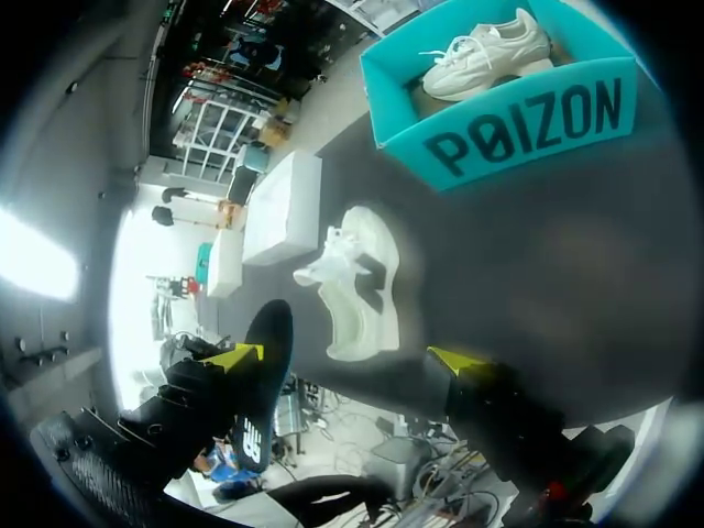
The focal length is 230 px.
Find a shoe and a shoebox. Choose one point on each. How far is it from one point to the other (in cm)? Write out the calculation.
Shoe: pixel (355, 268), depth ~ 38.0 cm
Shoebox: pixel (436, 140), depth ~ 23.5 cm
Gap in the image plane ~ 18.2 cm
Depth gap = 38.0 - 23.5 = 14.5 cm
Total distance = sqrt(gap in the image plane**2 + depth gap**2) = sqrt(18.2**2 + 14.5**2) = 23.3 cm
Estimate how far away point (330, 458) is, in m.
1.54
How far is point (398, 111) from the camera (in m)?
0.34
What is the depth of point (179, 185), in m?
3.71
